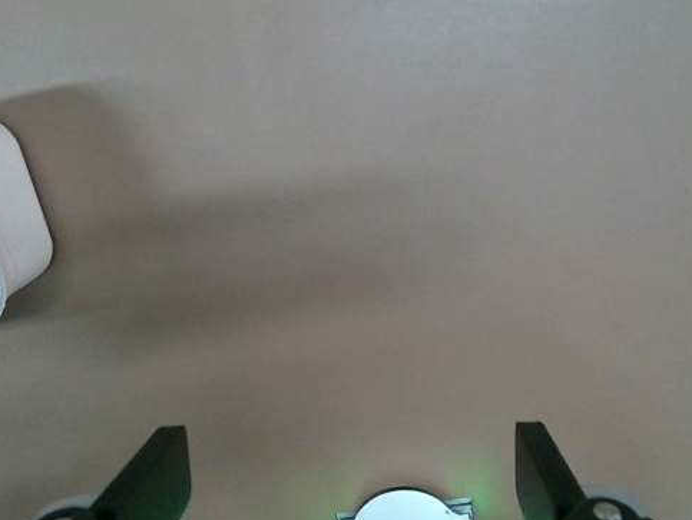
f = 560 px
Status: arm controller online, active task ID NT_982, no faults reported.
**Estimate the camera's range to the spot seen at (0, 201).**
57.8 centimeters

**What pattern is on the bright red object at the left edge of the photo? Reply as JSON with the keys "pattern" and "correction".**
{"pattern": null, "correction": "The object at the left edge is white, not bright red, and no pattern is visible on it."}

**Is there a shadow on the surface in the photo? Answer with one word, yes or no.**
Yes

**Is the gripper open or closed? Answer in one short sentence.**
The gripper is open.

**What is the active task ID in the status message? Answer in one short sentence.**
The active task ID is NT_982.

